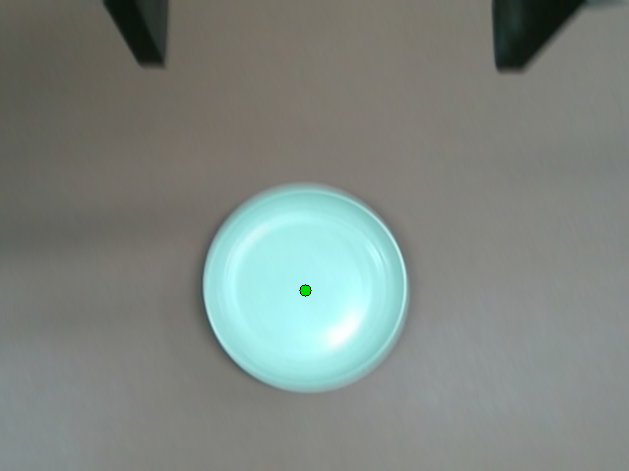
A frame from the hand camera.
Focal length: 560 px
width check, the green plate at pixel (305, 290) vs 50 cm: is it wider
no
